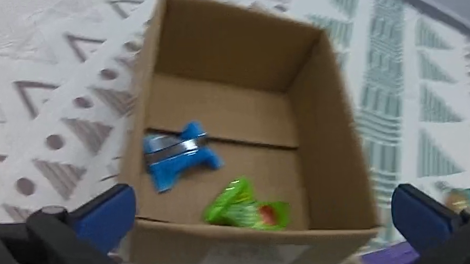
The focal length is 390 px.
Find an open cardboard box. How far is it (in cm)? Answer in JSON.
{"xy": [325, 112], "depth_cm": 32.9}
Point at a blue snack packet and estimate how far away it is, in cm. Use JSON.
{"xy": [178, 154], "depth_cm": 29.7}
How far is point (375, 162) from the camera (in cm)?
40.2
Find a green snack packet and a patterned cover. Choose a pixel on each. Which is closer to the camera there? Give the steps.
Green snack packet: pixel (246, 209), depth ≈ 28.0 cm
Patterned cover: pixel (7, 39), depth ≈ 34.7 cm
Compare the depths: 28.0 < 34.7
Closer: green snack packet
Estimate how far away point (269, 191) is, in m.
0.33
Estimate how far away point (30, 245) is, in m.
0.08
